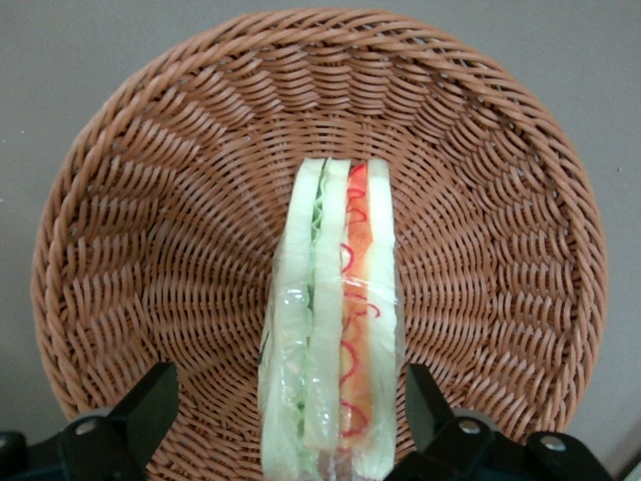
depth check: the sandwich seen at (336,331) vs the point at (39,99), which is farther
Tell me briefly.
Looks like the point at (39,99).

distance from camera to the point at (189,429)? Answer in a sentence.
The depth is 0.242 m.

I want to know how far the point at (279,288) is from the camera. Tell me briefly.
Looks like 0.163 m.

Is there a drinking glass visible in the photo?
No, there is no drinking glass visible in the photo.

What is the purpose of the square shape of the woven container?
The woven container is round, not square.

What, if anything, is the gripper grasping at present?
The gripper does not appear to be grasping anything, as its jaws are open.

